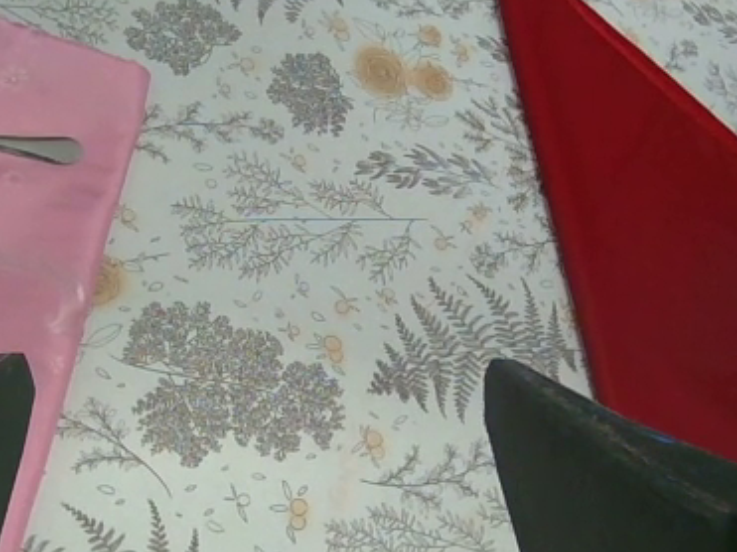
### By how much does the camera's distance to the point at (x=710, y=175) exceed its distance to the point at (x=283, y=136)?
6.7 inches

### From the camera's viewpoint, is the point at (x=479, y=298) closer in than the point at (x=565, y=441)?
no

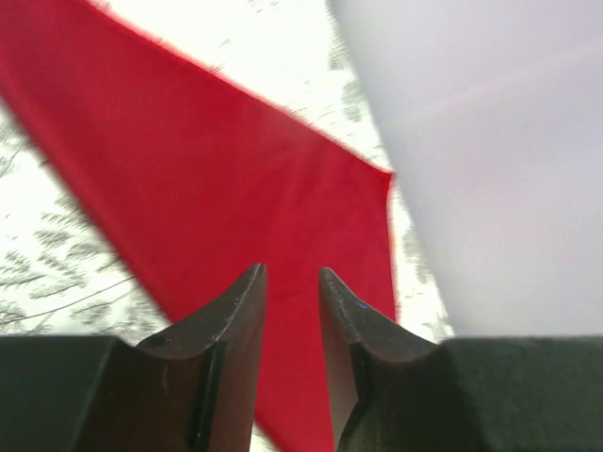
### By how much does the camera's distance to the point at (x=203, y=104) exceed its distance to the point at (x=228, y=383)?
7.8 inches

### From the camera's viewpoint, is the point at (x=37, y=269) closer in than the point at (x=200, y=193)?
yes

